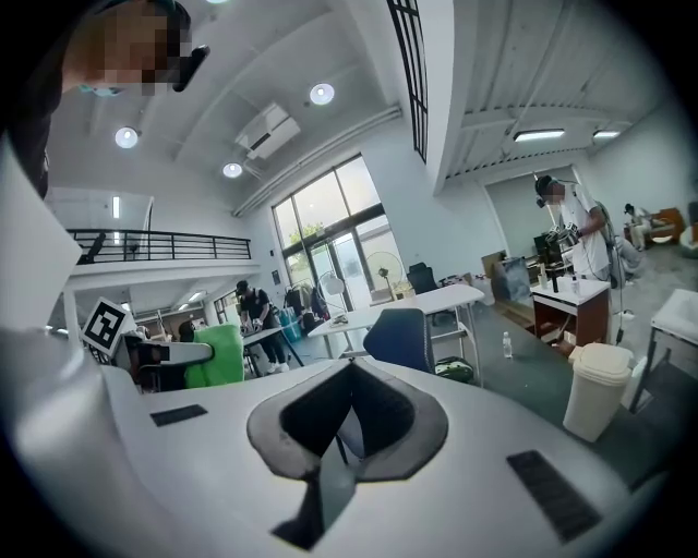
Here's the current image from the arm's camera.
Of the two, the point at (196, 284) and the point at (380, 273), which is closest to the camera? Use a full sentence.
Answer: Of the point at (380, 273) and the point at (196, 284), the one nearer the lens is the point at (380, 273).
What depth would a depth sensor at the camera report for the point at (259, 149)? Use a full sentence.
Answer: From the viewpoint of this photo, the point at (259, 149) is 10.7 ft away.
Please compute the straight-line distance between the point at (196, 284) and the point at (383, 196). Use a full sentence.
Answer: Taking depth into account, the point at (196, 284) and the point at (383, 196) are 20.2 ft apart.
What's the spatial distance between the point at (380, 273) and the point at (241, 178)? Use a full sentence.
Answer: The vector from the point at (380, 273) to the point at (241, 178) has a length of 18.6 ft.
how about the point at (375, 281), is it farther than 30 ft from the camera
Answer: no
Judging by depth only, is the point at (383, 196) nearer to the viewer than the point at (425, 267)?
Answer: no
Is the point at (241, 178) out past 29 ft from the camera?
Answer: no
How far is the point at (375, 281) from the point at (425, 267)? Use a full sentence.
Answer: Between the point at (375, 281) and the point at (425, 267), the distance is 4.6 ft.
